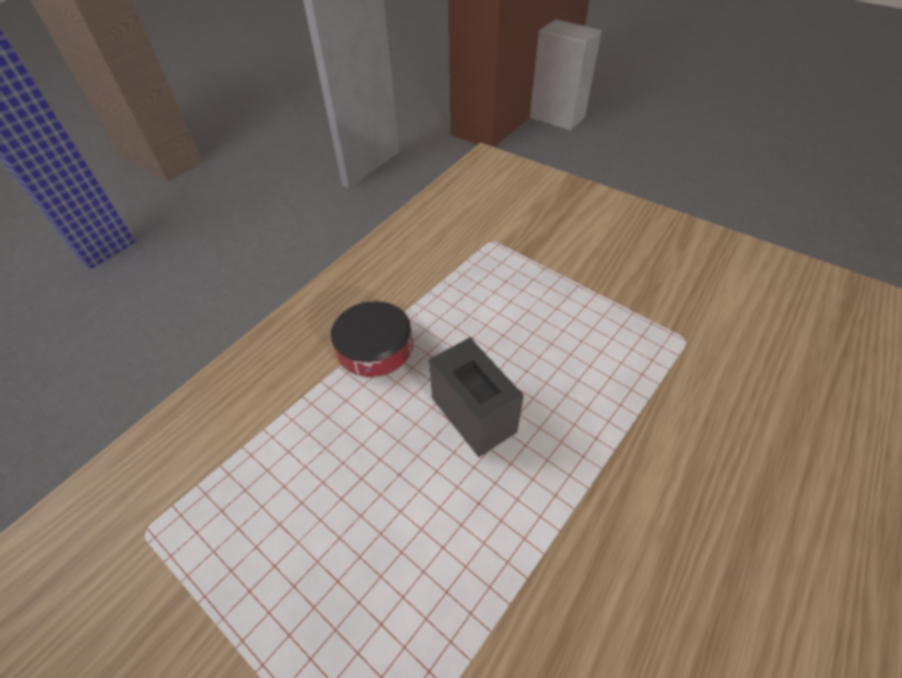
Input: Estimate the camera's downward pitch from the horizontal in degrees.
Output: Roughly 50°
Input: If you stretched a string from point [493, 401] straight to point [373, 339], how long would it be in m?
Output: Roughly 0.156 m
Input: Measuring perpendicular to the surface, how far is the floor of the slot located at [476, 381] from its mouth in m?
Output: Roughly 0.012 m
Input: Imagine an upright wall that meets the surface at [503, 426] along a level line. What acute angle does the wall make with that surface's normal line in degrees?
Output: Roughly 90°
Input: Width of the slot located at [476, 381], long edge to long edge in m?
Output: Roughly 0.024 m
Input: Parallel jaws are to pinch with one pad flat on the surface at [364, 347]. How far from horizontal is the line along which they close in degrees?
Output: Roughly 90°
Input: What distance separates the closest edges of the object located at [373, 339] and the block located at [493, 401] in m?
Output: Roughly 0.050 m
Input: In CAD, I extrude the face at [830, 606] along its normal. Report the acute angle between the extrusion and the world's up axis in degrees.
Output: Roughly 0°
